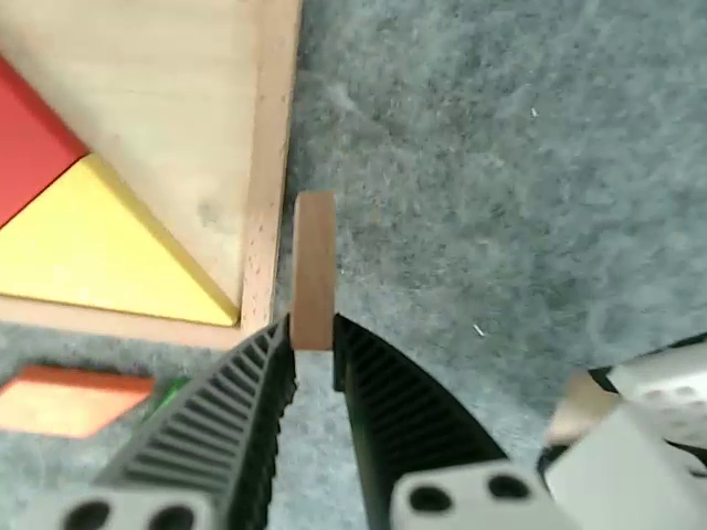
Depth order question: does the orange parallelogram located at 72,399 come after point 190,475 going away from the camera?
Yes
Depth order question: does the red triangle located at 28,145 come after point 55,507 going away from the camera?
Yes
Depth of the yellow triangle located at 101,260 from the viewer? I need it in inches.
6.7 in
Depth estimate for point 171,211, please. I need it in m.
0.163 m
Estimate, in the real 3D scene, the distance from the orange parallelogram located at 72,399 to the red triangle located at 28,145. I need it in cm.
9.4 cm
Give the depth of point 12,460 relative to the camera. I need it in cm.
21.5 cm
